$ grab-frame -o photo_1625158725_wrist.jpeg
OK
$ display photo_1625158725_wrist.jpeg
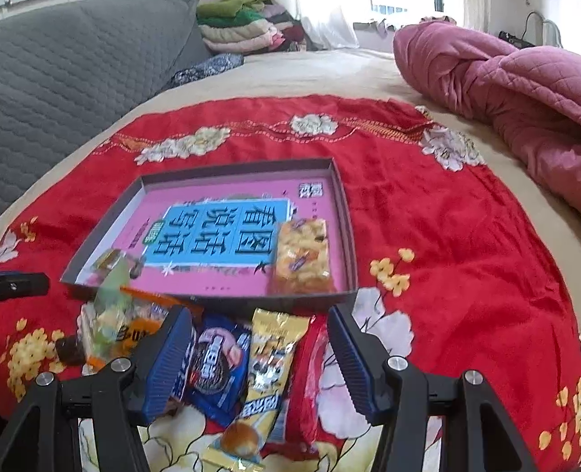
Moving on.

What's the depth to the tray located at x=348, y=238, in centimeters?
25.5 centimetres

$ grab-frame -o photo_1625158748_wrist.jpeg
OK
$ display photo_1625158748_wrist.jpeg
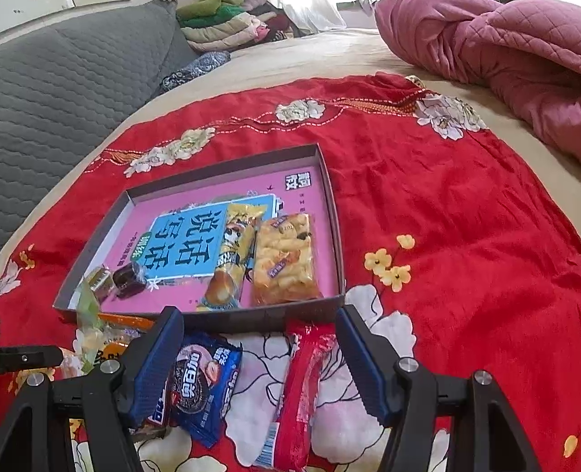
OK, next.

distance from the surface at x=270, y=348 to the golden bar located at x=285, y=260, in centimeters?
6.5 centimetres

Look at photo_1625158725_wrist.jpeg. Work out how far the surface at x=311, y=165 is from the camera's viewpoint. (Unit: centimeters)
37.0 centimetres

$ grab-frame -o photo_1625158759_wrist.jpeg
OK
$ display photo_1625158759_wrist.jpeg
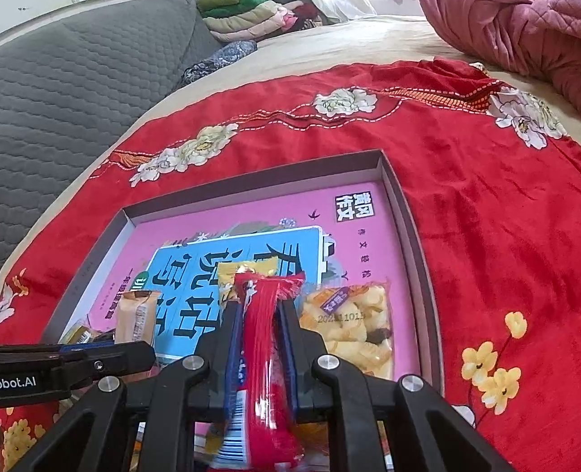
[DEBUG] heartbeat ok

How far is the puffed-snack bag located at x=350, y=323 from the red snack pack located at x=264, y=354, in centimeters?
4.2 centimetres

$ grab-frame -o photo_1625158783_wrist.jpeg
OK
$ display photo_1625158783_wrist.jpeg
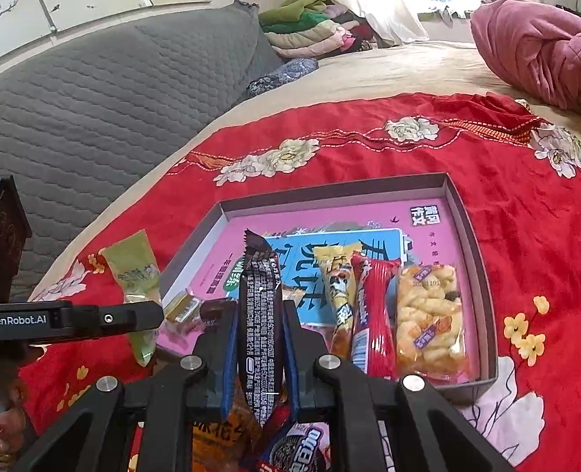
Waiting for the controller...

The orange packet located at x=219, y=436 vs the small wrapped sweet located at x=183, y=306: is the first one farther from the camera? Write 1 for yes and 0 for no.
0

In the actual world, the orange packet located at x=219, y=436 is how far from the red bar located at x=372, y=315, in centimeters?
11.9 centimetres

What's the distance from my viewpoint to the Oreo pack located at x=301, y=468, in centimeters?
11.6 centimetres

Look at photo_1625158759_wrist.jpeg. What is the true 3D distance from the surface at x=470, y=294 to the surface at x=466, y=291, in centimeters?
0.4 centimetres

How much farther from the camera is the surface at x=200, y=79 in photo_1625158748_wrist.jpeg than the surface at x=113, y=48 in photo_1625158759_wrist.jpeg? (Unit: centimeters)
29.4 centimetres

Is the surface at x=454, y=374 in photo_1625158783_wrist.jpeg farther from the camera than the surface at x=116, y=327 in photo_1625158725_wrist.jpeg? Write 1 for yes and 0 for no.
0

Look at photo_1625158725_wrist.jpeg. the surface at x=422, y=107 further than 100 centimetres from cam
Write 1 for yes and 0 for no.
0

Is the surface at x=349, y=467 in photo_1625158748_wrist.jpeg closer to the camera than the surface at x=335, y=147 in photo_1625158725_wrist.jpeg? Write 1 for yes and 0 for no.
1

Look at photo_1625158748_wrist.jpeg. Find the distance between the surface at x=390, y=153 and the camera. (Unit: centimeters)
32.5 centimetres

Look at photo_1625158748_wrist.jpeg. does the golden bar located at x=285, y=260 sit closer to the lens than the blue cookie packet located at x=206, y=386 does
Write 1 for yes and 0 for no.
0

